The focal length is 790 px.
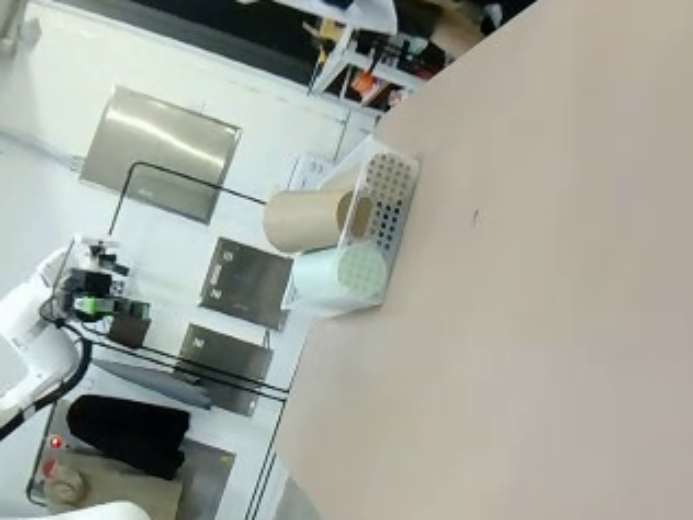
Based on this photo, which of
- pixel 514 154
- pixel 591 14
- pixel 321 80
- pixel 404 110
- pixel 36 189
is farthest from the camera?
pixel 36 189

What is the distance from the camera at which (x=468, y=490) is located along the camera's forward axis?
583mm

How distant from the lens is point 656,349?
423 millimetres

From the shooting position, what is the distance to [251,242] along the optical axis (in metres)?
4.289

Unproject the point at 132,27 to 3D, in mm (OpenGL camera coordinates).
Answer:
(-1142, 1293, -4155)

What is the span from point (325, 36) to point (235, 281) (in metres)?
1.436

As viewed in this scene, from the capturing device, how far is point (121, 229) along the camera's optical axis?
4100 millimetres

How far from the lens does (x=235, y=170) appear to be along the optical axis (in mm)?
4282

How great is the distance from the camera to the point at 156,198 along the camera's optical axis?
163.49 inches

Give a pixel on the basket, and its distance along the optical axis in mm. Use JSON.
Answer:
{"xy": [378, 213], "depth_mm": 949}

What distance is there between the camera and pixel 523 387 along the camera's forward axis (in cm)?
56.2

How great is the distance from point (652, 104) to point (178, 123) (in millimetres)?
3910

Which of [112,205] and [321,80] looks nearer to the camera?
[321,80]

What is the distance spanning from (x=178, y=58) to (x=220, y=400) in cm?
188.7

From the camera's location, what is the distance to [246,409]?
4270mm

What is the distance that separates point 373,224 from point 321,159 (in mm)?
3496

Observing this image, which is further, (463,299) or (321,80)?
(321,80)

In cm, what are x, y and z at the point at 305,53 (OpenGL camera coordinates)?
(-21.2, 116.0, -439.0)
